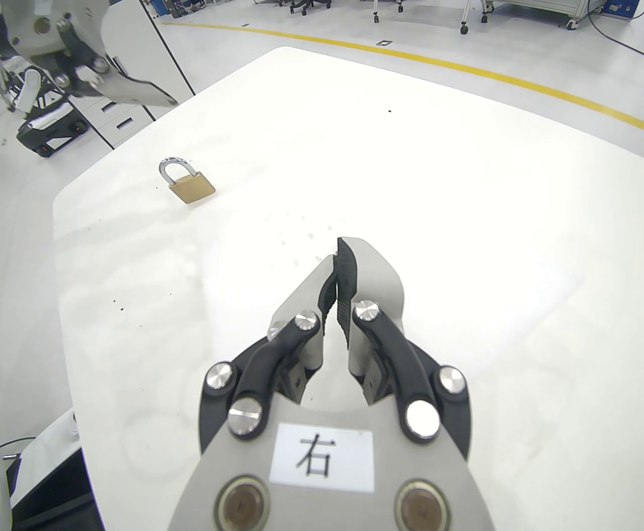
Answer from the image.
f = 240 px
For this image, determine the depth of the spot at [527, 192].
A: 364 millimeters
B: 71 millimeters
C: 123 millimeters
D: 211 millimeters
D
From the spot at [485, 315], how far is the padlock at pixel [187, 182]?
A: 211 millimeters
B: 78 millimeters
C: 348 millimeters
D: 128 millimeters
C
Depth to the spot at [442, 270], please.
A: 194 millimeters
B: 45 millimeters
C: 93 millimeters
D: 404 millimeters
A
